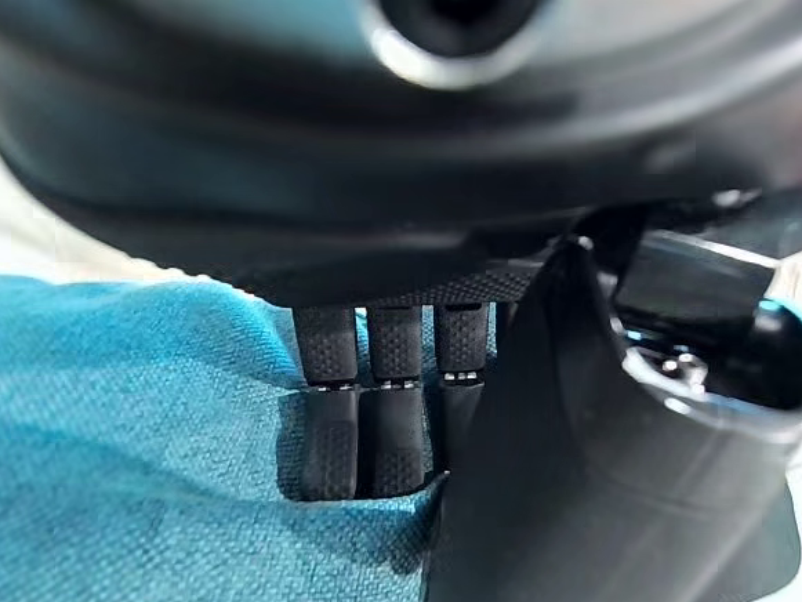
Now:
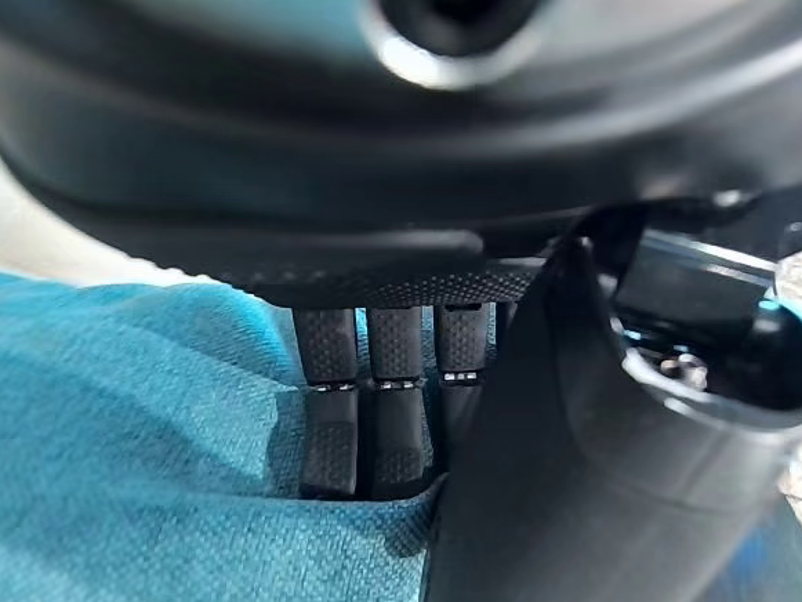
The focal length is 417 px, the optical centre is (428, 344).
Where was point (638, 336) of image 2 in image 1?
on the gripper
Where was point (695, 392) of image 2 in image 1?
on the gripper
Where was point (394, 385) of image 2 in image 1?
moved
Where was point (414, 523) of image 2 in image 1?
on the gripper
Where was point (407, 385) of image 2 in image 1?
moved
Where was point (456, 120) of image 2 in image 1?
on the gripper
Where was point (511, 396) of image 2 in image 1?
on the gripper
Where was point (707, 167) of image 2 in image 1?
on the gripper
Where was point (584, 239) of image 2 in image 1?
on the gripper
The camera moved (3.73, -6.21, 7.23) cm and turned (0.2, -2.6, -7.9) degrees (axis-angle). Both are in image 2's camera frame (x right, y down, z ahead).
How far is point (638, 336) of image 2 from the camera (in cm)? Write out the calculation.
Match in image 1: it moves with the camera, so can't triangulate
Depth by eye ≈ 6.5 cm
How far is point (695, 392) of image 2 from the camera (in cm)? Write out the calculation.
Match in image 1: it moves with the camera, so can't triangulate
Depth by eye ≈ 5.0 cm
